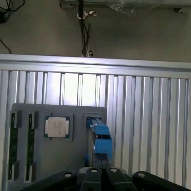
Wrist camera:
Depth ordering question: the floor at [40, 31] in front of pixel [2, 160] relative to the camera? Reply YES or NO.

NO.

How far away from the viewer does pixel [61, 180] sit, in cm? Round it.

9 cm.

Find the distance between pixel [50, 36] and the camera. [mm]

1196 mm.

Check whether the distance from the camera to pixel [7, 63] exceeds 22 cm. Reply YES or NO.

YES.

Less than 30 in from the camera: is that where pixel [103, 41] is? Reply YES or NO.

NO.

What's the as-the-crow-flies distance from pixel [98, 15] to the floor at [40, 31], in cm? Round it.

47 cm.

